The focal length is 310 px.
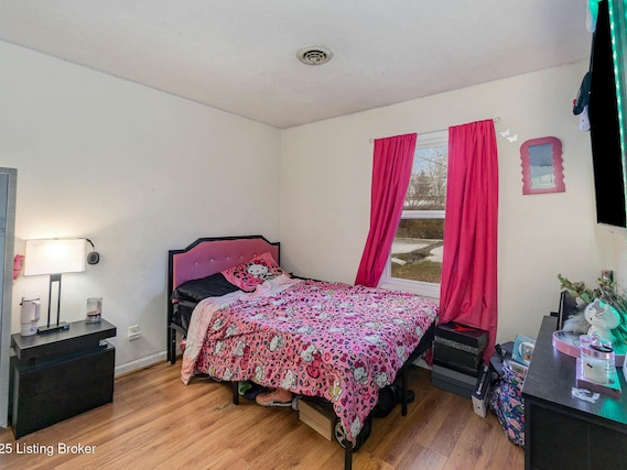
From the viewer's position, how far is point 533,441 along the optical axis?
1.04 meters

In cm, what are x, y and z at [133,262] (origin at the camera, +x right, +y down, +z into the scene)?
(-158, 24, 275)

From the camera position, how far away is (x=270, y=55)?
2.17 metres

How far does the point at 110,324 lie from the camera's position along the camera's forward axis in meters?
2.41

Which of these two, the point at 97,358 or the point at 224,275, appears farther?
the point at 224,275

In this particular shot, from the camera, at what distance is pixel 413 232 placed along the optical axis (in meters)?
3.03

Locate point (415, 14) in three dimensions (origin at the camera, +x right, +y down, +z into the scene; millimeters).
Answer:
(581, -1244, 1702)

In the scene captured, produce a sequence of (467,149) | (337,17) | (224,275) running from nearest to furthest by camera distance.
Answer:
1. (337,17)
2. (467,149)
3. (224,275)

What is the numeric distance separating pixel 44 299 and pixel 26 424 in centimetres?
80

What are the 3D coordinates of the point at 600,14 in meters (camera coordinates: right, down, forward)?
(1.15, -0.88, 1.18)

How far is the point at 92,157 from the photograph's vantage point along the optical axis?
250 centimetres

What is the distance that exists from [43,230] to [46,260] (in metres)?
0.31

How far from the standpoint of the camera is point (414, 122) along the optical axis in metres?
2.89

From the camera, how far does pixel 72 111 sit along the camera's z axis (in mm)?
2390

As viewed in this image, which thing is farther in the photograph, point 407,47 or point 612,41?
point 407,47

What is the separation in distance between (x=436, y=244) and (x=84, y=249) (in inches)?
115

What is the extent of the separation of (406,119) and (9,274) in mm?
3313

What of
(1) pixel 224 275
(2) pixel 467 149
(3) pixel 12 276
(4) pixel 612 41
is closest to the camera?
(4) pixel 612 41

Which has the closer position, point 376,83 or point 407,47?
point 407,47

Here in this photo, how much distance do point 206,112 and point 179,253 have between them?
1468 mm

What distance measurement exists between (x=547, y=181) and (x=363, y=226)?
1625mm

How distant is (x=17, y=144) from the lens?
2.17 metres

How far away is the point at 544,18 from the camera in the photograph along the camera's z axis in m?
1.69
